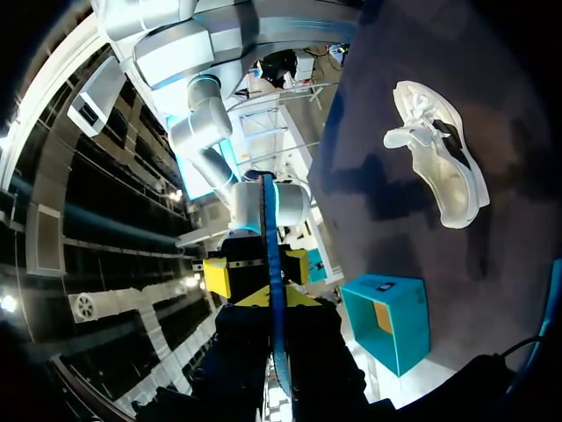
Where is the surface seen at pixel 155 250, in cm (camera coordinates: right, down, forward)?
(-367.2, 103.1, 457.6)

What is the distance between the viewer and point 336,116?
0.58 metres

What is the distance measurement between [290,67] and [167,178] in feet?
19.11

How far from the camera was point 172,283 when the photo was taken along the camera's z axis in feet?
16.14

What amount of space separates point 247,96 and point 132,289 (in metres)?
4.92

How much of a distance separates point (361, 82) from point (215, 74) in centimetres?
49.5

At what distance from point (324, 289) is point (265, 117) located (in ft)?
13.66

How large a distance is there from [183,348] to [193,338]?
741 millimetres

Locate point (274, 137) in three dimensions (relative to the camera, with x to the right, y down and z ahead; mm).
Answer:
(-107, -1645, 3697)

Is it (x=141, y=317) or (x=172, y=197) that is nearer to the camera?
(x=141, y=317)

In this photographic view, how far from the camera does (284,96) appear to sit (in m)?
2.84

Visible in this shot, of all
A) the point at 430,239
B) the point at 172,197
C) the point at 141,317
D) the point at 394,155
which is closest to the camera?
the point at 430,239

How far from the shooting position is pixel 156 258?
453.4 cm

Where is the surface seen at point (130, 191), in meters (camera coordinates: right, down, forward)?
(-4.146, -0.672, 3.913)

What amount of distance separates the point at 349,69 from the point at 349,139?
24.6 centimetres

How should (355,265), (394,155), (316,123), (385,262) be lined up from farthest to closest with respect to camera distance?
(316,123) → (355,265) → (385,262) → (394,155)

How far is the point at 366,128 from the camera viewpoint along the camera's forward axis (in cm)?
46.0

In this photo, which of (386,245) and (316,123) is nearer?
(386,245)

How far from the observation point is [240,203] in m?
0.37

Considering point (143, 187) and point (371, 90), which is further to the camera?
point (143, 187)

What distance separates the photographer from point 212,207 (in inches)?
256.79

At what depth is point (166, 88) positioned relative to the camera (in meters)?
0.44

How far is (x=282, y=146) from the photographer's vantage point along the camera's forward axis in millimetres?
3825
